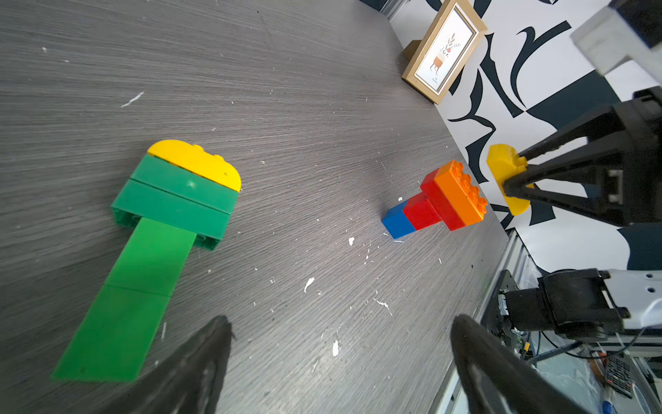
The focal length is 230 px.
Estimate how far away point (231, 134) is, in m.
0.235
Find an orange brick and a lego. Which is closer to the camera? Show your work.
Orange brick: pixel (467, 203), depth: about 24.6 cm
Lego: pixel (419, 210), depth: about 28.2 cm
Depths: 24.6 < 28.2
Closer: orange brick
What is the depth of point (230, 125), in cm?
23.8
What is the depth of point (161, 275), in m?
0.135
